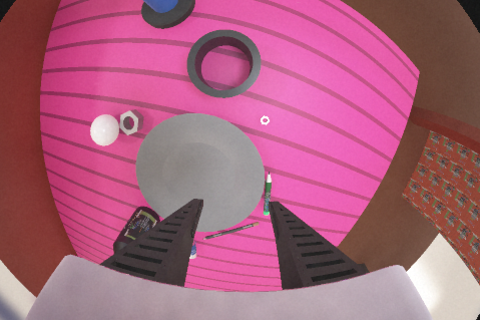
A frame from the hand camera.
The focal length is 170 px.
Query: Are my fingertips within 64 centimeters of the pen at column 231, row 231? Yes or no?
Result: Yes
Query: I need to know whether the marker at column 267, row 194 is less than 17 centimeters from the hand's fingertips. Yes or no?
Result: No
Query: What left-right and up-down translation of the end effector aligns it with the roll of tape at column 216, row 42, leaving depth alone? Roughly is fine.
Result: Left by 3 centimeters, then up by 14 centimeters
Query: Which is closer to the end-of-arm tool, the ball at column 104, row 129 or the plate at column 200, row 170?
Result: The plate
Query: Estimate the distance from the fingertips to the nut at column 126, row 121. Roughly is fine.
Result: Approx. 27 centimeters
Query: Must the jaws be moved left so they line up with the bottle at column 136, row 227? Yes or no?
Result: Yes
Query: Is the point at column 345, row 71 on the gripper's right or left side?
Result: Right
